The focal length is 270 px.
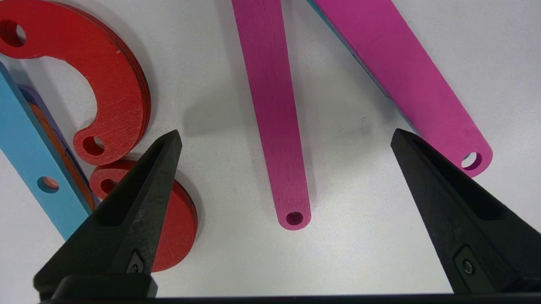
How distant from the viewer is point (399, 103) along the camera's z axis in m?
0.121

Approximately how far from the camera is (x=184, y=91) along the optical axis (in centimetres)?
12.4

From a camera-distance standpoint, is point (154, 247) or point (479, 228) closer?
point (479, 228)

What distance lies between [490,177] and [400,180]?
0.159ft

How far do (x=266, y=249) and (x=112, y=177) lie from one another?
9.3 cm

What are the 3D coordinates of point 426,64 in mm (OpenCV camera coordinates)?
(67, -36, 114)

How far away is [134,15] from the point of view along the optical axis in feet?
0.362

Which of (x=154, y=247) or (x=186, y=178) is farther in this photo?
(x=186, y=178)

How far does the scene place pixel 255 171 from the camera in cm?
14.1

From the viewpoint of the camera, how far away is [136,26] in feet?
0.368

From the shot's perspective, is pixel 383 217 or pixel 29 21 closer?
pixel 29 21

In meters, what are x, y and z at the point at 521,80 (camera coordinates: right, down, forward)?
(0.115, -0.032, 0.123)

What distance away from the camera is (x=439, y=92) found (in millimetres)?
119

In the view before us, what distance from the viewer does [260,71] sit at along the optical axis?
115 millimetres

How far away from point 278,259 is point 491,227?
0.119 m

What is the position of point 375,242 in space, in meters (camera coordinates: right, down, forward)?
(0.065, 0.055, 0.162)

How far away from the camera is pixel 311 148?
13.6cm

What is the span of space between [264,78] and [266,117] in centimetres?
1.7

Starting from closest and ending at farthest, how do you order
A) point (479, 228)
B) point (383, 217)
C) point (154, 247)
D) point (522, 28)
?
point (479, 228), point (154, 247), point (522, 28), point (383, 217)

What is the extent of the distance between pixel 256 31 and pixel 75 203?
0.392 feet

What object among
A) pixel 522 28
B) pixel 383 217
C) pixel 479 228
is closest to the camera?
pixel 479 228

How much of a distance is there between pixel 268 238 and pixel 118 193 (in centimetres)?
9.7

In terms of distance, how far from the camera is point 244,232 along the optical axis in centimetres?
15.8
